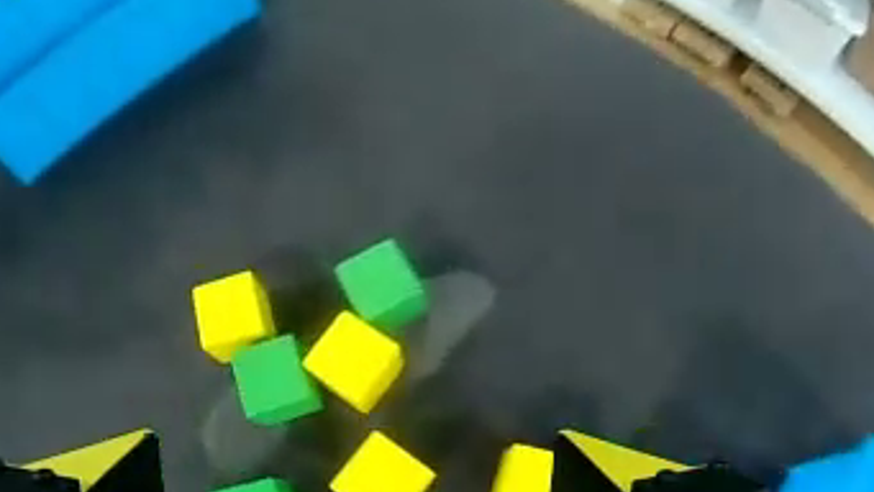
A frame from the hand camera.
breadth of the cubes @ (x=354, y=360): 36 mm.
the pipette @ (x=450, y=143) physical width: No pipette in this image.
